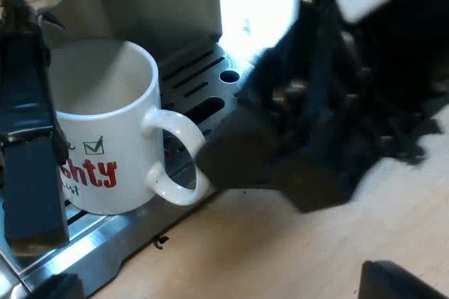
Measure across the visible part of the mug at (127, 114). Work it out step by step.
True size ~ 11.5 cm
Edges: (119, 41), (138, 206)
Size in the image = sqrt((138 - 119)**2 + (206 - 41)**2) = 166 px
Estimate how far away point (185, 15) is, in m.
0.438
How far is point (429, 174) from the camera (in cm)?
45.0
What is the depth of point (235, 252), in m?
0.391
